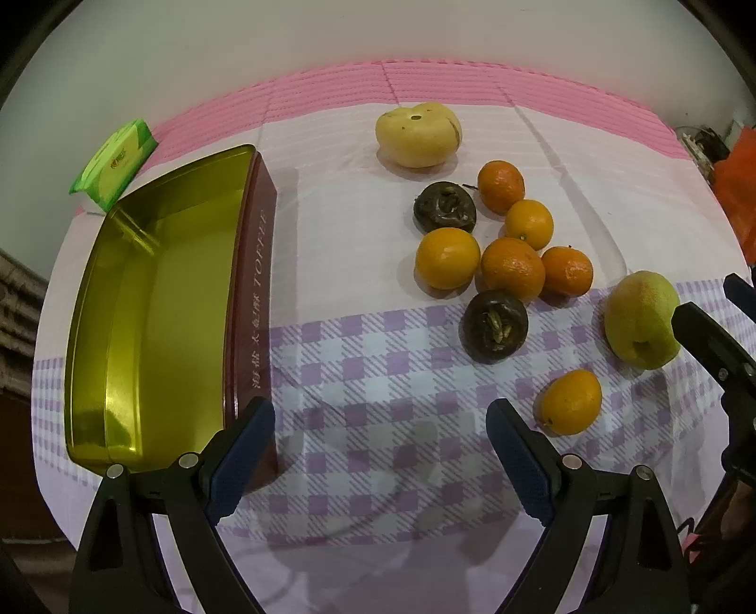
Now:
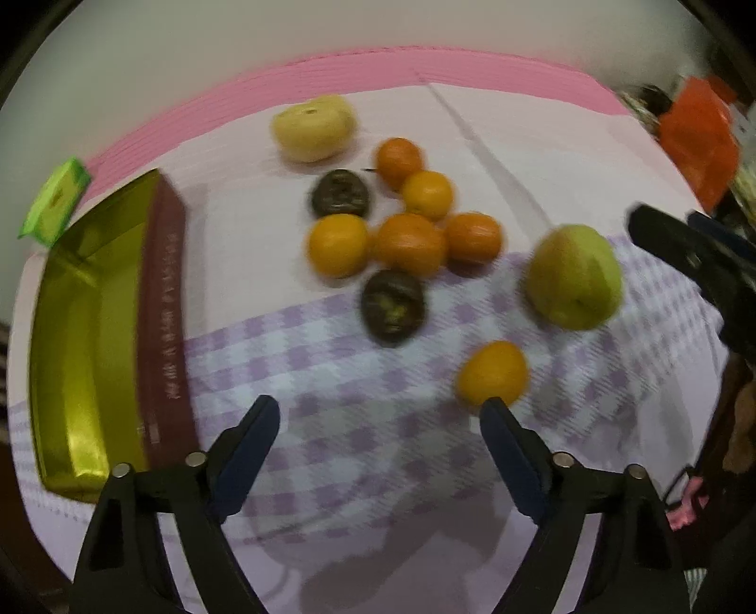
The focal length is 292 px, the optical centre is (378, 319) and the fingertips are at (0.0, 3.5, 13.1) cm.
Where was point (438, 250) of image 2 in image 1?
[540, 278]
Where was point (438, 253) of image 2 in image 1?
[540, 281]
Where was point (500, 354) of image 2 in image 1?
[582, 382]
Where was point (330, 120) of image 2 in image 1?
[441, 130]
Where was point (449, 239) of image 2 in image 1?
[546, 268]
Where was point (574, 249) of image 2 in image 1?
[652, 296]
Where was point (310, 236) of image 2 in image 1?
[420, 245]
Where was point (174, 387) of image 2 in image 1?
[256, 375]
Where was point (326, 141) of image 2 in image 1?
[434, 151]
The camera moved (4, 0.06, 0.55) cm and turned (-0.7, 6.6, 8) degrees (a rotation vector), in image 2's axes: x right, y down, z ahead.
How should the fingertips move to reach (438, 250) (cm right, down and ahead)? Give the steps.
In image 1: (540, 278)
Lens distortion: too large to triangulate
Depth by eye ≈ 15.8 cm
Right of the camera ≈ 3.3 cm
Down from the camera ≈ -3.9 cm
Offset = (right, down, depth) − fingertips = (3.3, -3.9, 15.8) − (0.0, 3.5, 13.1) = (3.3, -7.4, 2.7) cm
Would the fingertips close on that exact spot? no
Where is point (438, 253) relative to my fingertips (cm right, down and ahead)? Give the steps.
In image 1: (540, 281)
Lens distortion: too large to triangulate
Depth by eye ≈ 15.8 cm
Right of the camera ≈ 3.4 cm
Down from the camera ≈ -3.7 cm
Offset = (right, down, depth) − fingertips = (3.4, -3.7, 15.8) − (0.0, 3.5, 13.1) = (3.4, -7.2, 2.7) cm
Would the fingertips close on that exact spot? no
